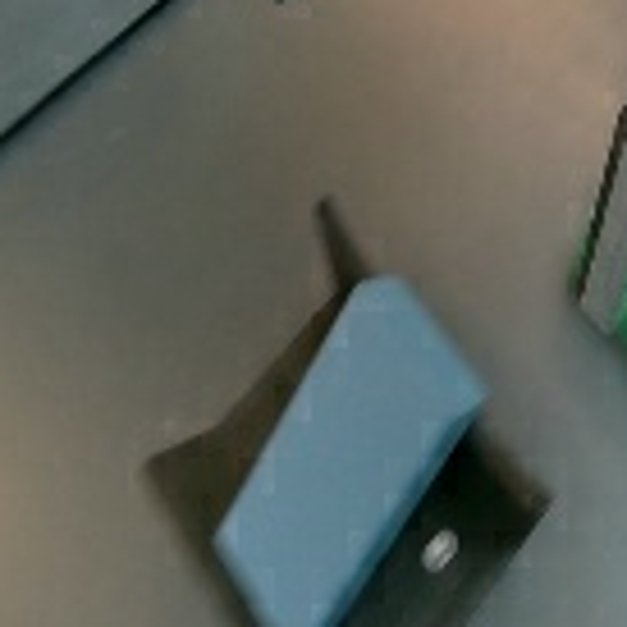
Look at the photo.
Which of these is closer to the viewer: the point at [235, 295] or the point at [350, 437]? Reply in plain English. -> Comparing the point at [235, 295] and the point at [350, 437], the smaller distance from the camera belongs to the point at [350, 437].
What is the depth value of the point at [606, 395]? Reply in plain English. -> As far as I can tell, the point at [606, 395] is 31.5 centimeters from the camera.
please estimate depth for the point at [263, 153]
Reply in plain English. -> The camera is separated from the point at [263, 153] by 37.4 centimeters.
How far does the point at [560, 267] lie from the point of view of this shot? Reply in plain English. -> The distance from the camera to the point at [560, 267] is 33.4 centimeters.
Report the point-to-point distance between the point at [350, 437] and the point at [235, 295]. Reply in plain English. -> Measured point to point, the point at [350, 437] and the point at [235, 295] are 12.0 centimeters apart.
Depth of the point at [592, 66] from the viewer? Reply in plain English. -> The z-distance from the camera to the point at [592, 66] is 35.9 centimeters.
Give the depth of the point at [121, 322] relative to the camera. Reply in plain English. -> Seen from the camera, the point at [121, 322] lies at a depth of 36.0 centimeters.
